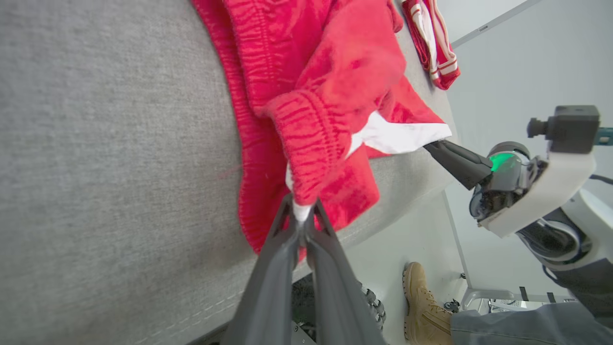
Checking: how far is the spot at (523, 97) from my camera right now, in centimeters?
92.4 centimeters

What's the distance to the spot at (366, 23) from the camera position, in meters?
0.141 meters

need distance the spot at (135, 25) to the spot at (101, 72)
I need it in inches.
1.1 inches

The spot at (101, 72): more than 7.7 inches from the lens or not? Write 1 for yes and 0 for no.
0

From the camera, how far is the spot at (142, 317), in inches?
3.7 inches

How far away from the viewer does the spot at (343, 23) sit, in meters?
0.131 meters

